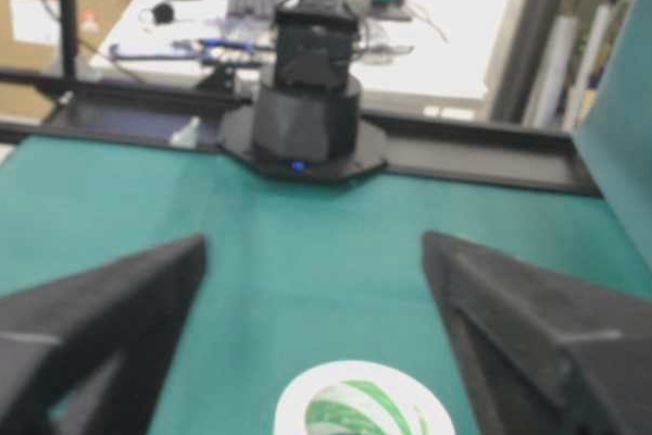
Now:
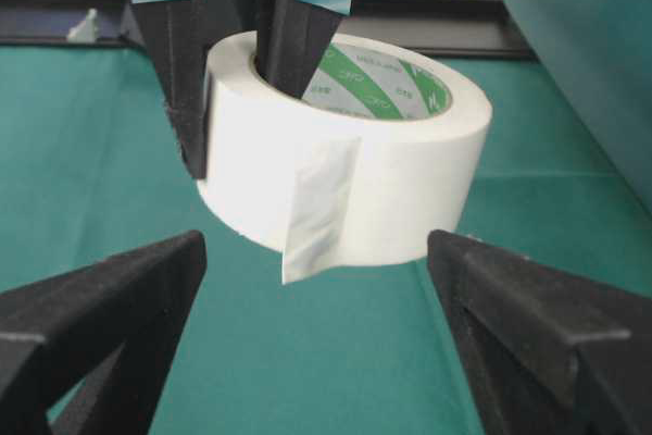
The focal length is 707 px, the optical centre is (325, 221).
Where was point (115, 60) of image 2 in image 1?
[210, 164]
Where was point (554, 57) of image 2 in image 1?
[618, 195]
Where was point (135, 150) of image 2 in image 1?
[221, 248]
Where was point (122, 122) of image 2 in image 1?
[211, 221]
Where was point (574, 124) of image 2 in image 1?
[635, 261]
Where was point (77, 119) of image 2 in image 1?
[172, 214]
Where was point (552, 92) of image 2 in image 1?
[615, 229]
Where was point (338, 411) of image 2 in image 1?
out of view
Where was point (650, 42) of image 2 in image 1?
out of view
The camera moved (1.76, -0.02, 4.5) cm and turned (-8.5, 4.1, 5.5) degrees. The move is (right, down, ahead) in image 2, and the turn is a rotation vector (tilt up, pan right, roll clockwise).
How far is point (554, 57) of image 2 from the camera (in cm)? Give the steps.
Match in image 1: (618, 195)
Lens distortion: small
Corrected for the turn = (618, 195) rotated by (8.5, -4.1, -5.5) degrees = (557, 65)
Parallax in y = 65 - 57 = 8 px, too small to triangulate
Depth by eye ≈ 83.5 cm
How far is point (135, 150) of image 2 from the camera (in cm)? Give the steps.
Match in image 1: (221, 248)
Lens distortion: small
Corrected for the turn = (221, 248) rotated by (8.5, -4.1, -5.5) degrees = (166, 155)
Parallax in x = 166 - 135 = 31 px
Pixels from centre = 166 - 325 = -159 px
Depth = (focal length × move right - pixels from centre × move ahead) / parallax = (707 × 1.76 - (-159) × 4.5) / 31 = (1244.32 - (-715.5)) / 31 = 1959.82 / 31 = 63.2 cm
